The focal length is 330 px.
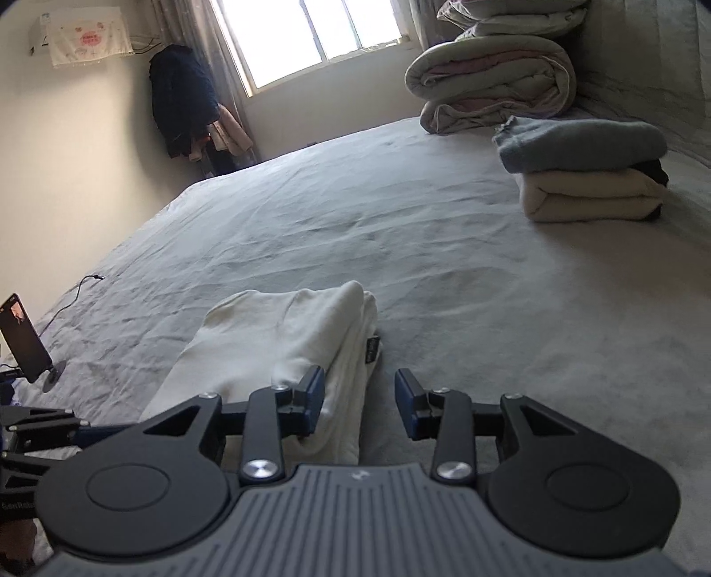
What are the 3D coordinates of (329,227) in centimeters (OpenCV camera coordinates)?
(-4.4, -10.3, 49.9)

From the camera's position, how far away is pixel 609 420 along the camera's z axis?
0.444ft

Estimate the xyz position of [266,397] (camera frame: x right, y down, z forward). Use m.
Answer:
(-0.027, 0.031, 0.094)

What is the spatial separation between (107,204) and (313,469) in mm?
2382

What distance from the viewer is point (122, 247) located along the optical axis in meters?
1.16

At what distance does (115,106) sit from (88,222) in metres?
0.91

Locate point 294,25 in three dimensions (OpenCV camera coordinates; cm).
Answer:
(-48.8, -209.0, 189.7)

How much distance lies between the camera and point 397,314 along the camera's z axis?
0.921ft

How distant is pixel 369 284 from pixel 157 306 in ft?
1.24

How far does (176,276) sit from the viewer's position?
1.870 feet

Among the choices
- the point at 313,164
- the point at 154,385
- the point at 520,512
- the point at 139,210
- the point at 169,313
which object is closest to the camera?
the point at 520,512

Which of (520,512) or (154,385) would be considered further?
(154,385)

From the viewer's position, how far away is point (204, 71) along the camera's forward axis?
1932mm

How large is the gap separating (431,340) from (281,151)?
257.3 cm

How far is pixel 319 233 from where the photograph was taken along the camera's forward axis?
1.606ft

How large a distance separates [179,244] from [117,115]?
1942 mm

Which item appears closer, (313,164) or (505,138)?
(505,138)

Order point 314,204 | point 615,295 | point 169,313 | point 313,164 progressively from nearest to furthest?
point 615,295 < point 169,313 < point 314,204 < point 313,164

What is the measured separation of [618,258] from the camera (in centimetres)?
23.3

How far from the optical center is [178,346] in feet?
1.18

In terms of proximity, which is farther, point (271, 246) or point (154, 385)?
point (271, 246)

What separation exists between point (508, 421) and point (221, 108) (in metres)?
2.71

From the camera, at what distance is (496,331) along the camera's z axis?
0.23 m
